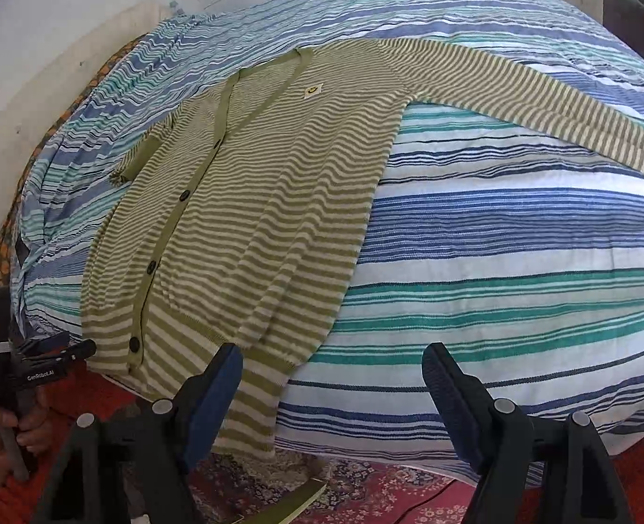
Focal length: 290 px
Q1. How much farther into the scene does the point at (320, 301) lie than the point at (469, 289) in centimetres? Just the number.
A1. 2.9

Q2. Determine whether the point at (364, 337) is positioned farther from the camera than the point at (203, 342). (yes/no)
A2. No.

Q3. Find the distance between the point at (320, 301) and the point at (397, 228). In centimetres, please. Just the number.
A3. 6.7

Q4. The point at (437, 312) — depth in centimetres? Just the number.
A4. 14.6

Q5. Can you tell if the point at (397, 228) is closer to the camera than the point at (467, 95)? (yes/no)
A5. Yes.

